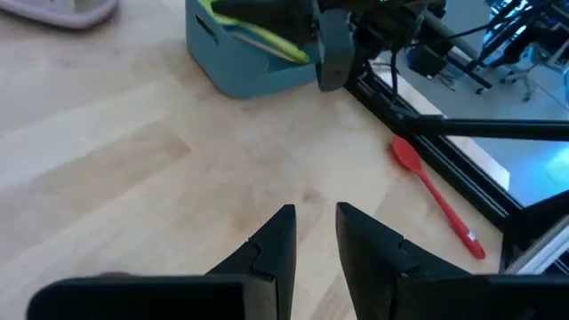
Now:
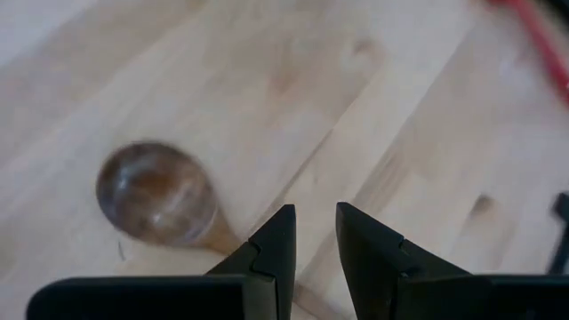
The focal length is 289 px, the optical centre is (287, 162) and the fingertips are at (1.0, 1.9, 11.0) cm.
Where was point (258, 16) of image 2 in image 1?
[227, 170]
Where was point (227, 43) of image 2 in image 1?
[199, 188]
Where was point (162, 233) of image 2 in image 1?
out of view
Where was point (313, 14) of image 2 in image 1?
[271, 171]
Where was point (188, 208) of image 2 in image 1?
out of view
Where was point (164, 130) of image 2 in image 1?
[132, 260]
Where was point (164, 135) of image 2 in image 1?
[132, 264]
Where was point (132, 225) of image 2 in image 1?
out of view
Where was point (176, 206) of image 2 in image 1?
out of view
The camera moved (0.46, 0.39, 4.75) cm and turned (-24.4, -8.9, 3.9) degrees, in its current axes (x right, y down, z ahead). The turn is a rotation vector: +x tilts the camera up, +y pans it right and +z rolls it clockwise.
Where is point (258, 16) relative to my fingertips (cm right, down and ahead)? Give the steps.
In image 1: (227, 170)
Lens distortion: small
Without the rotation = (227, 170) rotated by (24.4, 8.9, -3.9) degrees = (267, 44)
Shift in y = 44 − 16 = 28 px
Pixels from centre = 44 − 162 = -118 px
Depth = (focal length × move down − pixels from centre × move ahead) / shift = (289 × 0.39 − (-118) × 4.75) / 28 = (112.71 − (-560.5)) / 28 = 673.21 / 28 = 24.0 cm
Right of the camera ≈ -2.4 cm
Down from the camera ≈ -12.3 cm
Offset = (right, down, depth) − fingertips = (-2.4, -12.3, 24.0) − (1.0, 1.9, 11.0) = (-3.4, -14.2, 13.0) cm
Would the fingertips close on that exact spot? no
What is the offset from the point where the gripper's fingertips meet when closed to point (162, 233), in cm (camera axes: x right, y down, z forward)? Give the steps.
In image 1: out of view, so can't triangulate
Estimated depth ≈ 16.7 cm
Right of the camera = (x − centre x) × depth / focal length = (162 − 287) × 16.7 / 289 = -7.2 cm
Down from the camera = (y − centre y) × depth / focal length = (233 − 162) × 16.7 / 289 = 4.1 cm
Offset = (right, down, depth) − fingertips = (-7.2, 4.1, 16.7) − (1.0, 1.9, 11.0) = (-8.2, 2.2, 5.7) cm
Would the fingertips close on that exact spot? no
